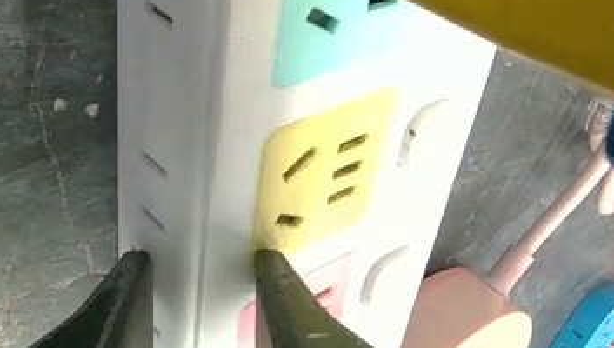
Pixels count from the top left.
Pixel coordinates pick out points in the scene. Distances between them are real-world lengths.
Point column 235, row 268 and point column 113, row 20 are 0.051 m apart.
Between point column 348, row 93 and point column 574, row 13, the one lying at greater depth is point column 348, row 93.
Between point column 235, row 268 and point column 548, row 319, the one more in the foreground is point column 235, row 268.
